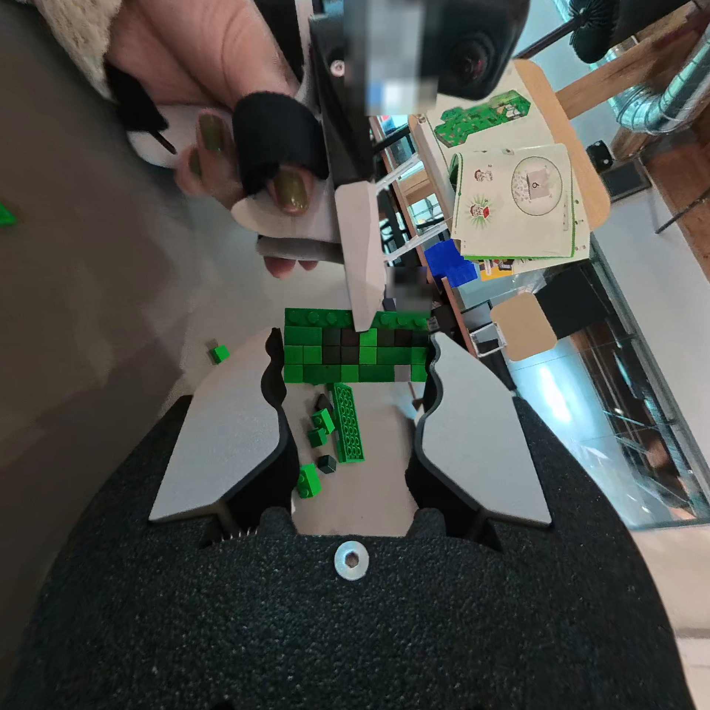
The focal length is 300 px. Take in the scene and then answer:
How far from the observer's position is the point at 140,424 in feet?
0.353

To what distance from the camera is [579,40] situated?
5.145 ft

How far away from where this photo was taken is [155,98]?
0.133m

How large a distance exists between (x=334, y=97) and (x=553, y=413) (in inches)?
159.78

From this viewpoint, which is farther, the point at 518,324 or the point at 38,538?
the point at 518,324

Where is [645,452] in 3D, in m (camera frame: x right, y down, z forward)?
(3.024, 1.013, 3.098)

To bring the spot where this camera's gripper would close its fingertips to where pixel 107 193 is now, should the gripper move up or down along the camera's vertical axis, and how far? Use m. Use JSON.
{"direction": "up", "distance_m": 0.059}

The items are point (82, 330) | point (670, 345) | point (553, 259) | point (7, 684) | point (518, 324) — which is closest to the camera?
point (7, 684)

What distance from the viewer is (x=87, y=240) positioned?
0.113m

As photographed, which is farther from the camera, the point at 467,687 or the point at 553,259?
the point at 553,259

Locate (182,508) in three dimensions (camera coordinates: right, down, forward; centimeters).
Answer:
(-3.5, 3.1, 6.0)

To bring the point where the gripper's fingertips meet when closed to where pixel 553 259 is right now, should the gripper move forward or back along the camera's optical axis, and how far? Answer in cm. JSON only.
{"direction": "forward", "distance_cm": 31.1}

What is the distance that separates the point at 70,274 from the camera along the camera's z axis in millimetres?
104

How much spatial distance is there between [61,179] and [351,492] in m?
0.228

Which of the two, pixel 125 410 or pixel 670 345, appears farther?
pixel 670 345

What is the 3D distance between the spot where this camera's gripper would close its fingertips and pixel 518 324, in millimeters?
1675

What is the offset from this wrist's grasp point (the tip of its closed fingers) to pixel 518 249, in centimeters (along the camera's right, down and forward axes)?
(24.2, -14.6, 29.9)

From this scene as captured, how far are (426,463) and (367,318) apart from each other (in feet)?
0.224

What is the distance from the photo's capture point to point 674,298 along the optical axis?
2.971m

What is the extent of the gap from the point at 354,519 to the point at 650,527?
430.6cm

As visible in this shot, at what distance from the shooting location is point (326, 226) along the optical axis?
0.120m

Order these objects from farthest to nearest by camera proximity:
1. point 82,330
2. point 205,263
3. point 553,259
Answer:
1. point 553,259
2. point 205,263
3. point 82,330

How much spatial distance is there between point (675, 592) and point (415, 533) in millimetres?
4752

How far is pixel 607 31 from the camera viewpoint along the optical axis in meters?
1.431

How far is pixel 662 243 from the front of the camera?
9.919 feet

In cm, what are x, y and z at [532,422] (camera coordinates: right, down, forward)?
(4.8, 1.8, 8.1)

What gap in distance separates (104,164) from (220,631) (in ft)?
0.576
